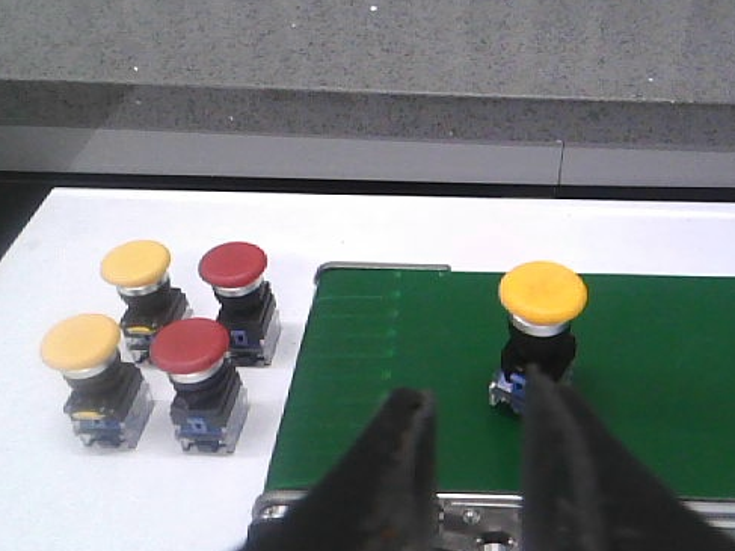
### Is the red button at column 233, row 264 small enough across to fit a 2 inches opening?
yes

